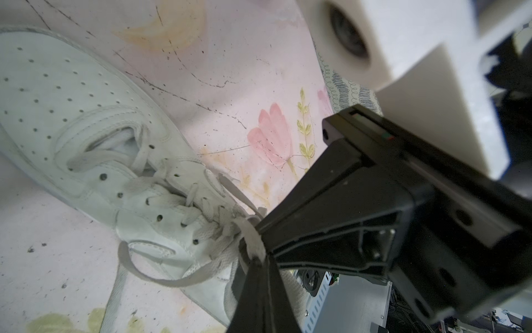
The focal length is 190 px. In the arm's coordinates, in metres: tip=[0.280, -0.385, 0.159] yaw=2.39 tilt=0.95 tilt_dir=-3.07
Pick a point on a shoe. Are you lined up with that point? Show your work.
Shoe: at (87, 134)
Where the gripper would land if it went straight down: (228, 254)
Error right in the picture ≈ -0.073 m
Error up in the picture ≈ 0.066 m
Picture right, in the arm's axes = (cos(yaw), sin(yaw)) = (cos(2.39), sin(2.39)) = (-0.731, 0.683)
Picture up, in the arm's axes = (-sin(yaw), cos(yaw)) = (-0.683, -0.731)
Move = error right × picture right + error up × picture up = -0.073 × (-0.731, 0.683) + 0.066 × (-0.683, -0.731) = (0.008, -0.098) m
Target = tip + move = (0.280, -0.385) + (0.008, -0.098) = (0.288, -0.483) m
Length of the move = √(0.008² + (-0.098)²) = 0.098 m
Lined up (within 0.02 m)? 0.098 ≥ 0.02, so no
